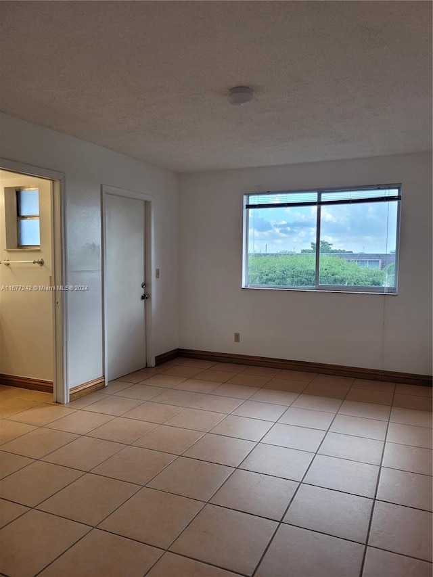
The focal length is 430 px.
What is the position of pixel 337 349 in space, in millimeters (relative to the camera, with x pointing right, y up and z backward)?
(1336, -674, -4789)

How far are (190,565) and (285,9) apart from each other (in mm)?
2394

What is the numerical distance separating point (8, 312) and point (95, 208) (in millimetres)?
1365

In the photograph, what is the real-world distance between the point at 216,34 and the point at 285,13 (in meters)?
0.34

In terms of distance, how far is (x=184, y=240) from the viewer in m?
5.54

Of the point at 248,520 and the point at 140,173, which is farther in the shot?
the point at 140,173

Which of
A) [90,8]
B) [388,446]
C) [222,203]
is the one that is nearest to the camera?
[90,8]

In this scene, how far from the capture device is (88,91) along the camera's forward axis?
9.07ft

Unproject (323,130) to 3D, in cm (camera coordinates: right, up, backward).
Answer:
(88, 131, -359)

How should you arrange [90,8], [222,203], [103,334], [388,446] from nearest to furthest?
[90,8] < [388,446] < [103,334] < [222,203]

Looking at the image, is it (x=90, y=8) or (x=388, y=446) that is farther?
(x=388, y=446)

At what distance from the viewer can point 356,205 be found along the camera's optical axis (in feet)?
15.3

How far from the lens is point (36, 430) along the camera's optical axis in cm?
323

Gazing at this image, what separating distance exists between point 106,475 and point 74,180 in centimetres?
254

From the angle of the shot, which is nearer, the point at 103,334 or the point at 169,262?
the point at 103,334

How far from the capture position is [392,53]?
223cm

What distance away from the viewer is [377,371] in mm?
4605

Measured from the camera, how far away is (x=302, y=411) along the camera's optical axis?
367 cm

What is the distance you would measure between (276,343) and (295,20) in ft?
12.1

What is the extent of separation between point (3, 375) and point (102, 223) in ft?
6.00

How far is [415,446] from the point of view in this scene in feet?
9.77

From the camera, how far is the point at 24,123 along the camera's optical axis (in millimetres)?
3375

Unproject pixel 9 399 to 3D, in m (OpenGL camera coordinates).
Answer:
(-1.87, -1.00, -3.91)
